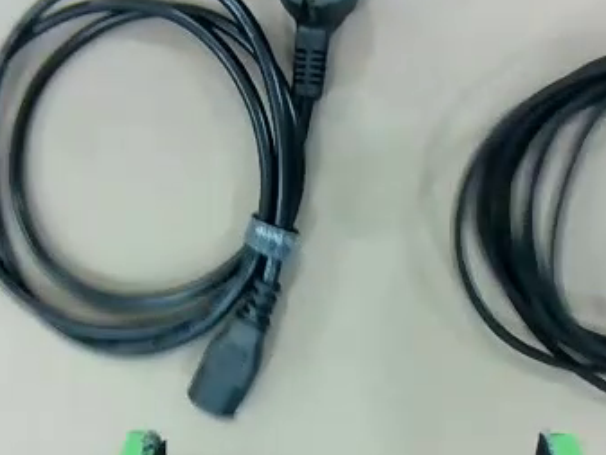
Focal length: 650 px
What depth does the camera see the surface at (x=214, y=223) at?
I'd estimate 26.6 cm.
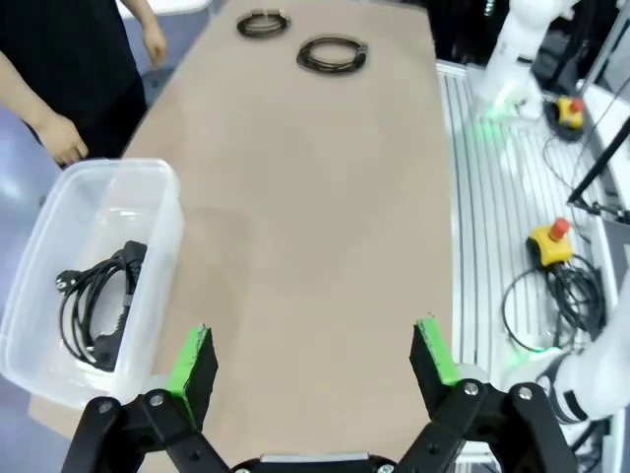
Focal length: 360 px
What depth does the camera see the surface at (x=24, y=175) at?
I'd estimate 169.8 cm.
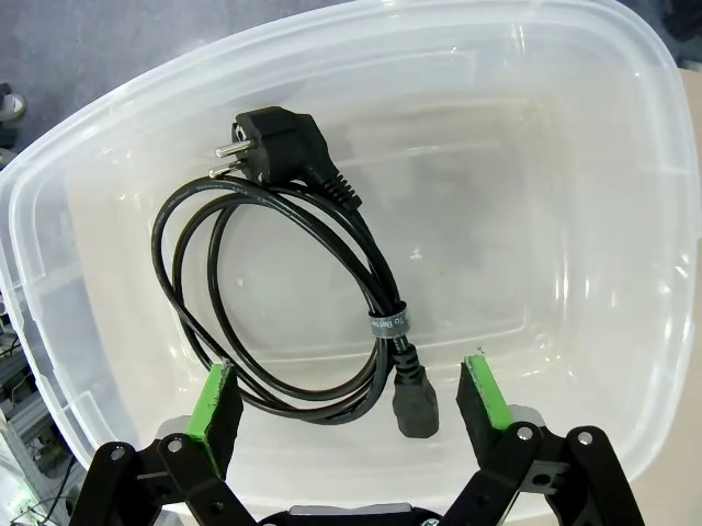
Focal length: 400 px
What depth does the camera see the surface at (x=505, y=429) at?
I'd estimate 9.8 cm.
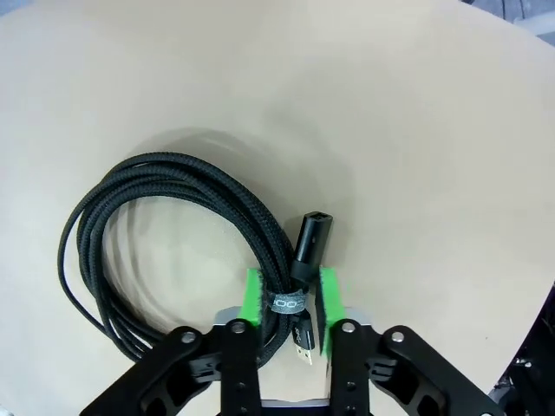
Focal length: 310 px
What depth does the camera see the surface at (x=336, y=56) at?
I'd estimate 12.3 cm.
